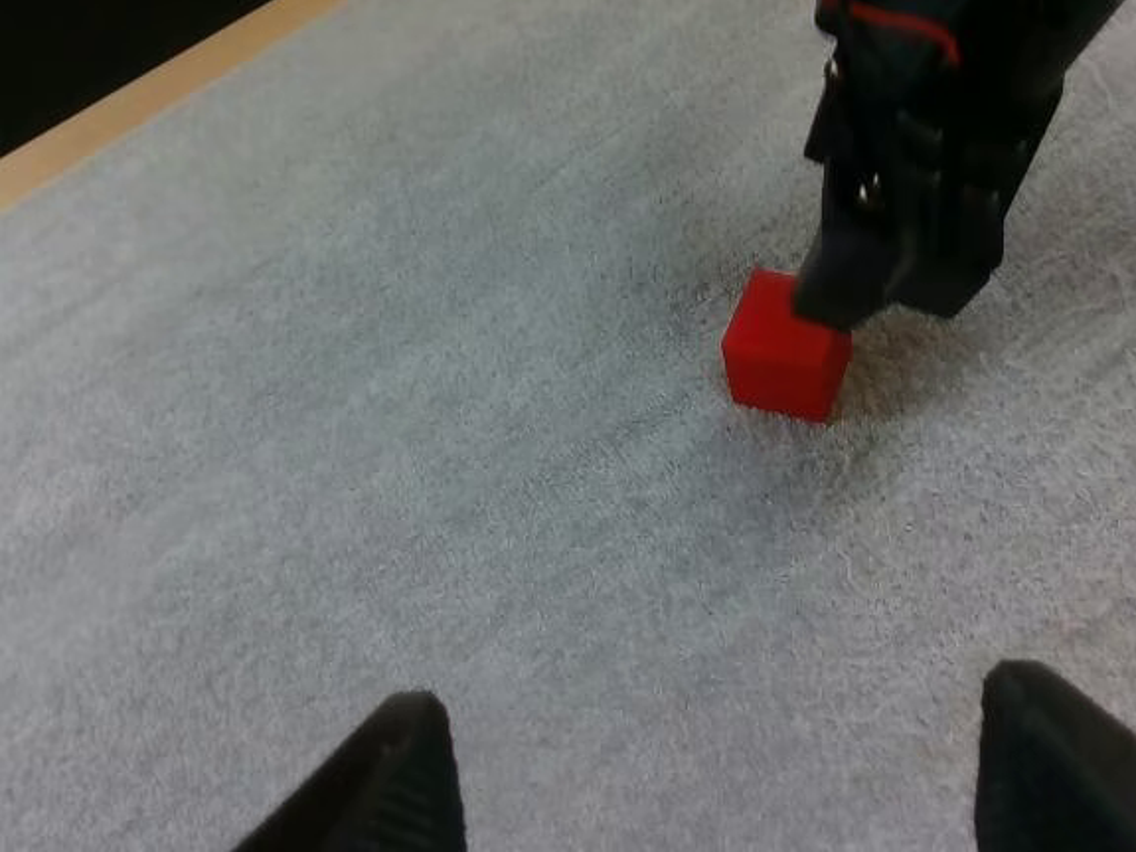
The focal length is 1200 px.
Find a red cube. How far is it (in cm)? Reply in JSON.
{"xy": [783, 358], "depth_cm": 43.9}
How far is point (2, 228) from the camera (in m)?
0.60
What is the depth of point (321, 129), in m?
0.61
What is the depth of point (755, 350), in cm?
44.4
